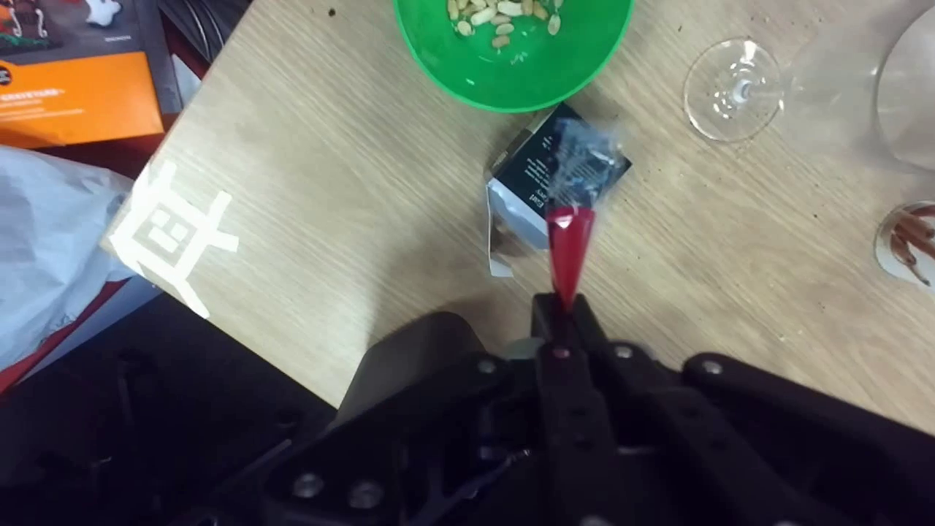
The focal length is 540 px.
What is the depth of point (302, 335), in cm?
47.2
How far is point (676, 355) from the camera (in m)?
0.498
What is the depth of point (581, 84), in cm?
36.1
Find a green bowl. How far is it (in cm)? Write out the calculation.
Pixel: (517, 79)
Edges: (413, 56), (611, 56)
Size in pixels = 611 - 413 = 198 px
Physical size ≈ 13.3 cm
Depth = focal length * physical size / size in pixels = 540 * 13.3 / 198 = 36.3 cm
